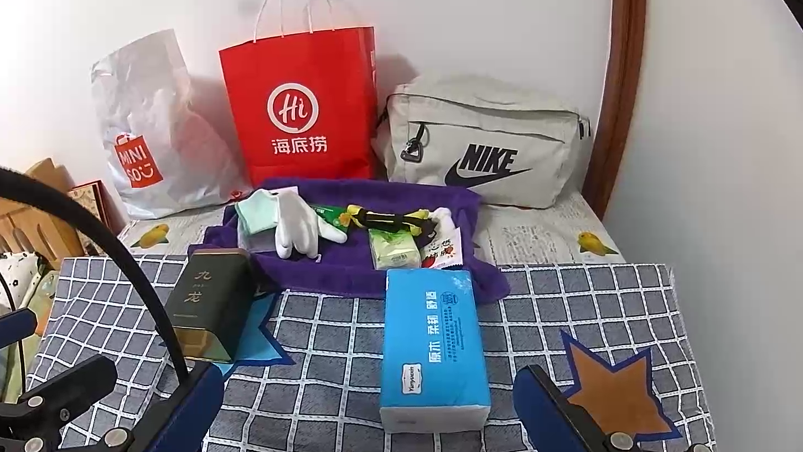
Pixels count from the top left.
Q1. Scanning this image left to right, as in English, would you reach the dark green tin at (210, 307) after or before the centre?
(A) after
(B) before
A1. B

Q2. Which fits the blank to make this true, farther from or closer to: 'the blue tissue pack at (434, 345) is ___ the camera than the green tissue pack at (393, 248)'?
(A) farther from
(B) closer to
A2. B

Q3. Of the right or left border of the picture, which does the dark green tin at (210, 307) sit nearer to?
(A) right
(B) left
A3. B

